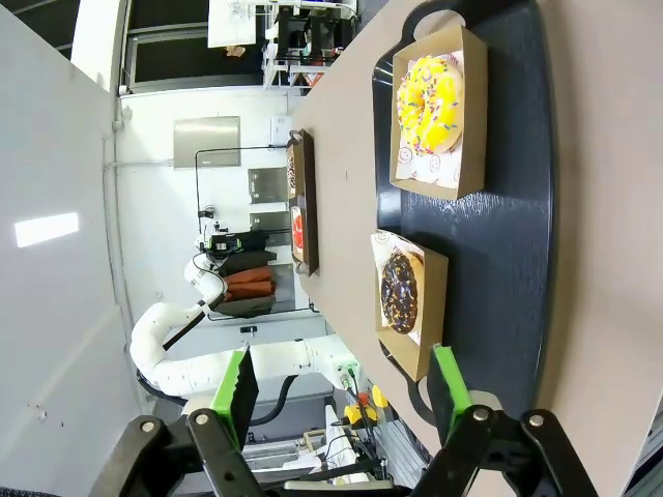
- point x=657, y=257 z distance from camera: 6.0 inches
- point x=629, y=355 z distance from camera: 6.7 inches
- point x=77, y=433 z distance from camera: 85.8 inches
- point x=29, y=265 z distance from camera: 74.2 inches
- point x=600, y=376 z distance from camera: 7.6 inches
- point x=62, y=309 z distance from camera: 91.0 inches
